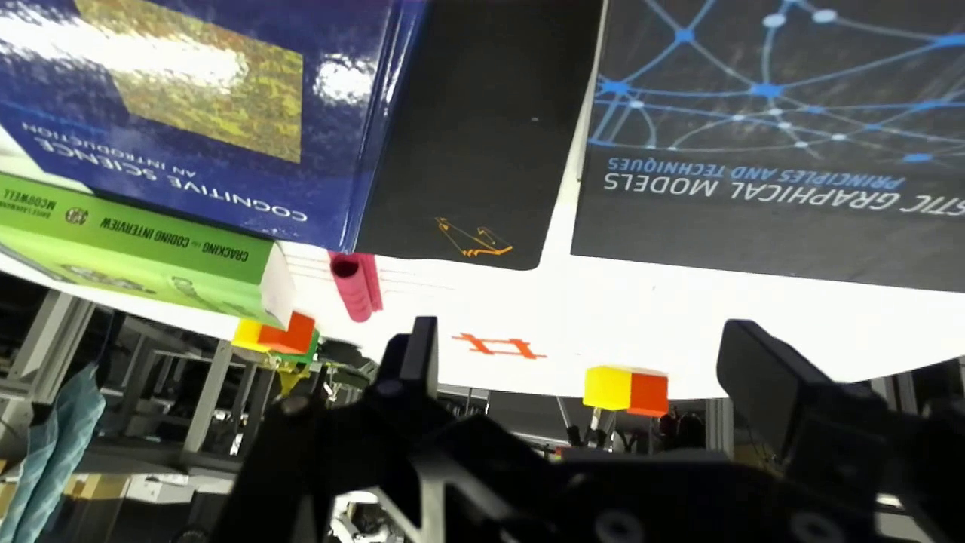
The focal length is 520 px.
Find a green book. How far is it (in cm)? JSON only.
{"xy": [154, 253], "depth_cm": 43.3}
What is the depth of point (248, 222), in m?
0.330
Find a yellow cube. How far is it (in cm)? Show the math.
Position in the image: (607, 388)
Edge pixels: (584, 386), (630, 390)
Apparent span = √((630 - 584)² + (390 - 386)²) = 46 px
Physical span ≈ 6.3 cm
Depth = focal length × physical span / apparent span = 520 × 6.3 / 46 = 71.2 cm
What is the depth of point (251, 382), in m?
3.901
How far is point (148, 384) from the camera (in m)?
4.528
